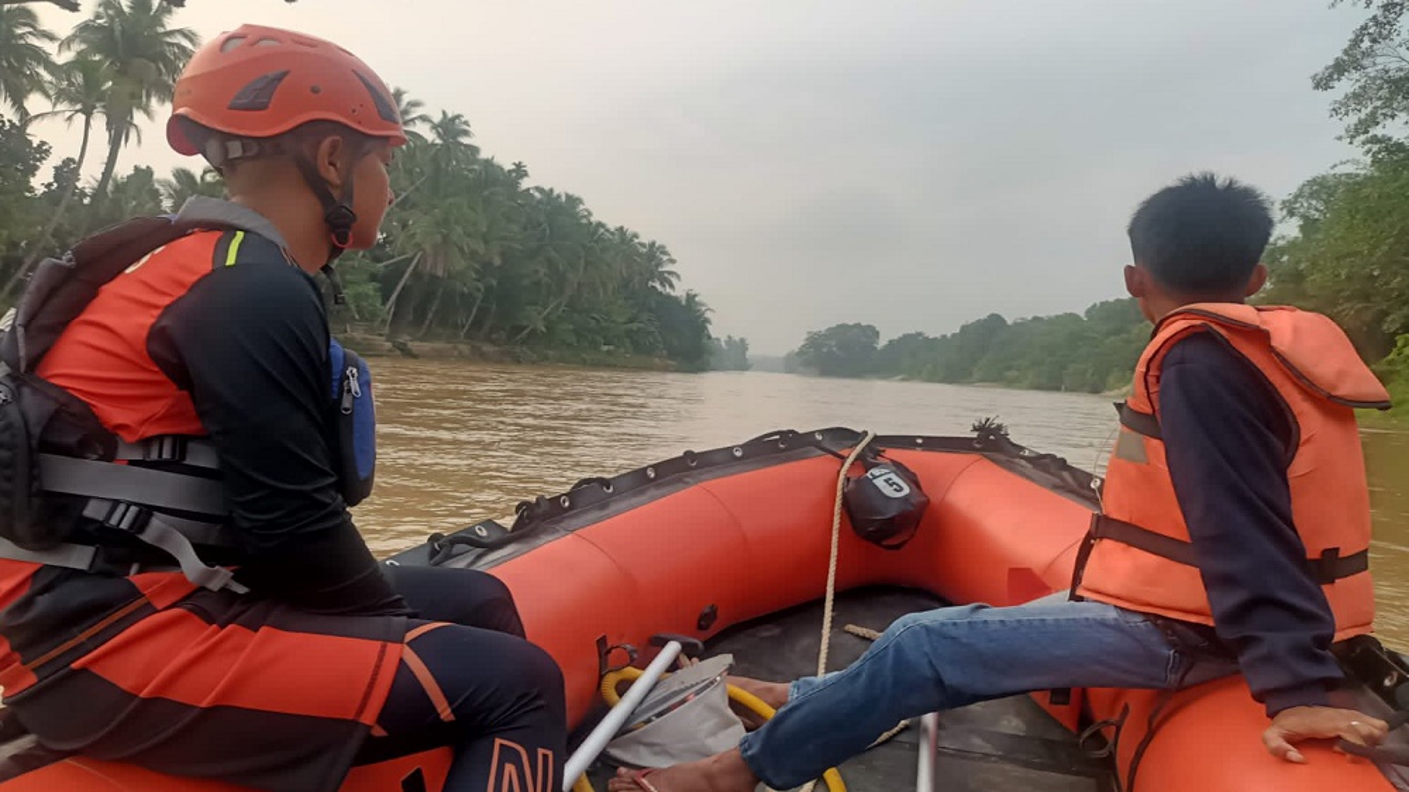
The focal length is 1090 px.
Operator: Could you tell me the width of the white plastic pipe seen at (617, 716) in m? Number only.
Robot: 0.03
Operator: The orange helmet seen at (279, 88) — real length in m? Number only.
Robot: 0.26
Operator: Distance from the orange helmet seen at (279, 88) to the white plastic pipe seen at (617, 716) in m? Number only.
Robot: 1.07
Operator: how far away is the white plastic pipe seen at (617, 716) from the camera in this shot
(Unit: m) Number only.
Robot: 1.77
